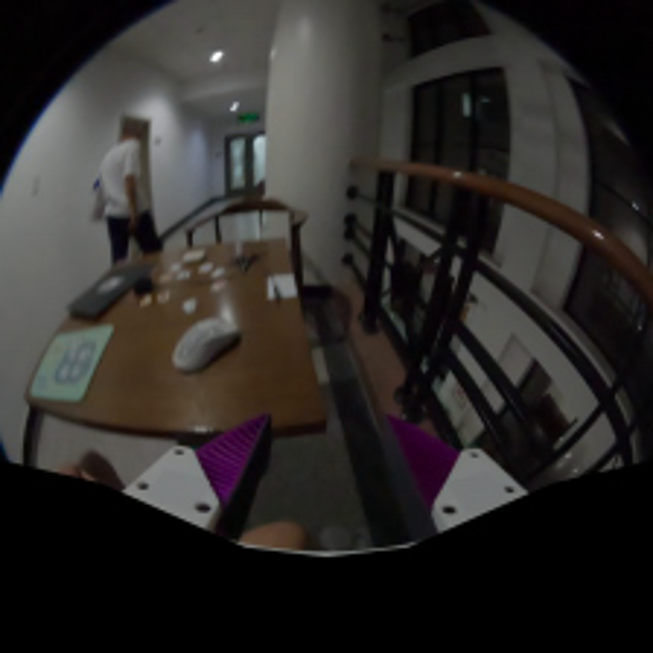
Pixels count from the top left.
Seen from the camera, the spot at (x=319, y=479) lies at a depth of 36.4 inches.
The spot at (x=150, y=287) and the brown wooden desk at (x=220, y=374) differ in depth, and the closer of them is the brown wooden desk at (x=220, y=374).
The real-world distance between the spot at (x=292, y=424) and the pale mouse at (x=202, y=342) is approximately 7.4 inches.
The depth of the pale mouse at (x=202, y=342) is 14.0 inches.
